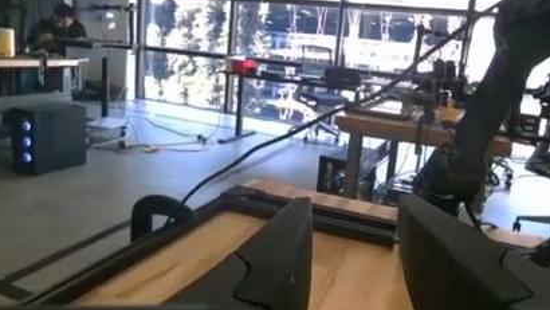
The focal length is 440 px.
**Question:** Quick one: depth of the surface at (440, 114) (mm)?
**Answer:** Roughly 2016 millimetres

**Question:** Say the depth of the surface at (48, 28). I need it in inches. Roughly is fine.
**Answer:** Roughly 163 inches

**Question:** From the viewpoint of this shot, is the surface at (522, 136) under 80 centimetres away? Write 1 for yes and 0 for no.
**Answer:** 0

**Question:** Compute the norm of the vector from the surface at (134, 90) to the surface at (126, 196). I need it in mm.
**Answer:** Roughly 2980 millimetres

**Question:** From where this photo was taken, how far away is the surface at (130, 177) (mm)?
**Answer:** Roughly 3642 millimetres

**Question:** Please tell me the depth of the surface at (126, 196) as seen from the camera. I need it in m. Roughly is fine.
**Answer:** Roughly 3.26 metres

